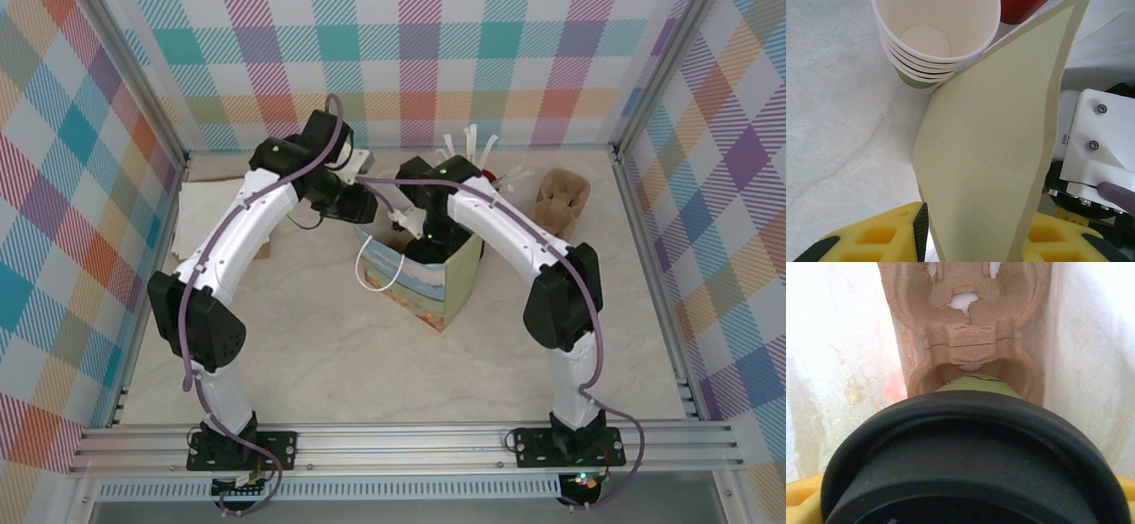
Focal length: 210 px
In this image, the depth of point (1081,181) is roughly 4.3 inches.
By my estimate, point (888,224) is 2.7 inches from the camera.
The depth of point (967,198) is 3.3 inches.
The distance from the camera to point (912,96) minus the distance to point (923,251) comes out to 8.7 inches.
